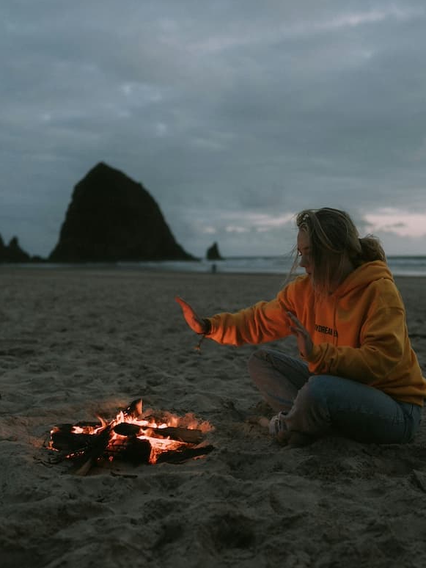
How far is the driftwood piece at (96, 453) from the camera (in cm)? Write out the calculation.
Opposite edges: (109, 425), (81, 475)
Real size ≈ 32.7 cm
Size in pixels = √((109 − 81)² + (475 − 425)²) = 57 px
Focal length ≈ 500 px
Distance from the camera = focal length × real size / size in pixels = 500 × 32.7 / 57 = 286.8 cm
